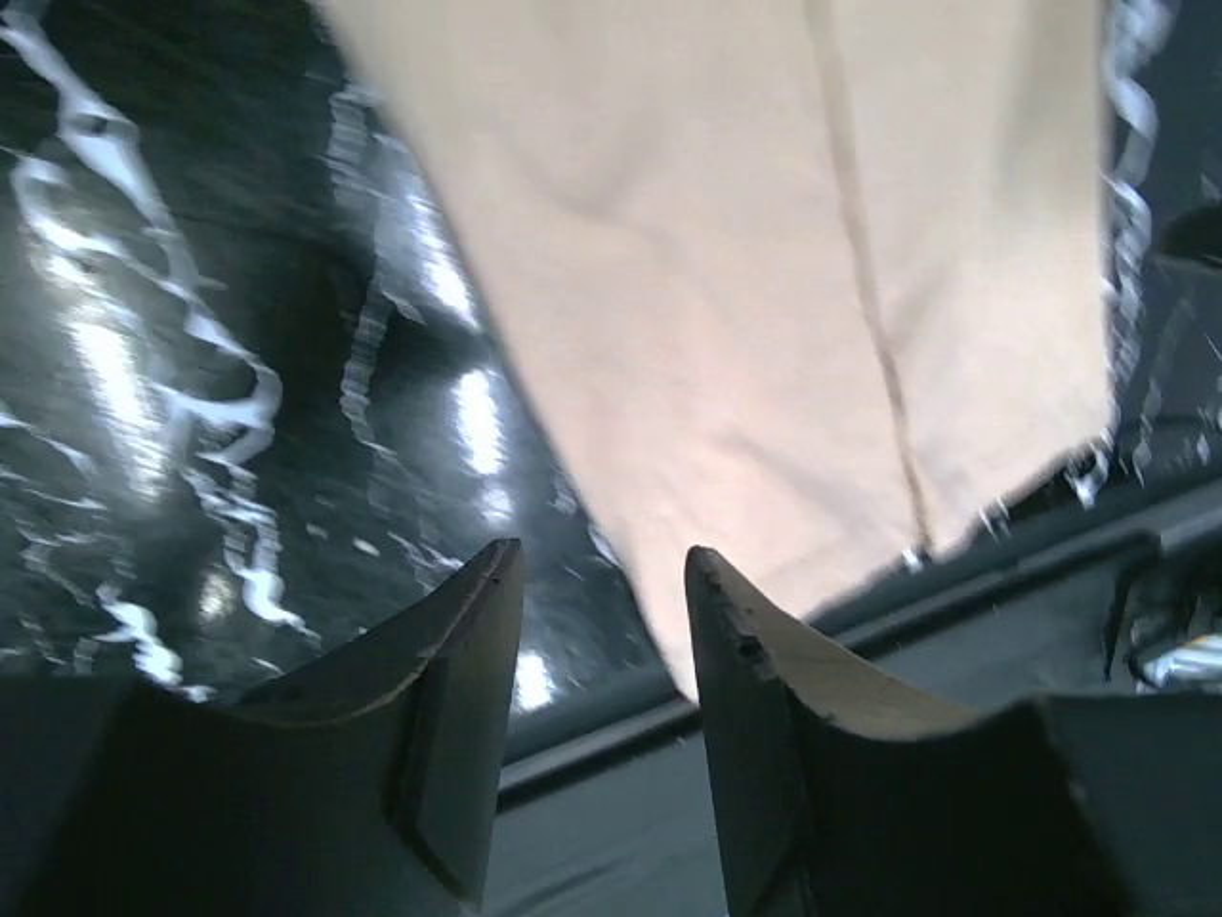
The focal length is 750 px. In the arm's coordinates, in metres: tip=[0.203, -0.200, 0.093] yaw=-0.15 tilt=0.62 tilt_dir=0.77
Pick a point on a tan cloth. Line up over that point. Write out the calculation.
Tan cloth: at (778, 239)
Spot straight below the gripper: (490, 428)
Offset right in the picture ≈ 0.092 m
Offset up in the picture ≈ 0.053 m
Picture right, in the arm's axes = (cos(yaw), sin(yaw)) = (cos(-0.15), sin(-0.15)) = (0.989, -0.149)
Picture up, in the arm's axes = (-sin(yaw), cos(yaw)) = (0.149, 0.989)
Move = offset right · picture right + offset up · picture up = 0.092 · (0.989, -0.149) + 0.053 · (0.149, 0.989) = (0.099, 0.039) m
Goal = tip + move = (0.203, -0.200) + (0.099, 0.039) = (0.302, -0.161) m
Distance to move = √(0.099² + 0.039²) = 0.106 m
Lined up already (within 0.02 m)? 0.106 ≥ 0.02, so no
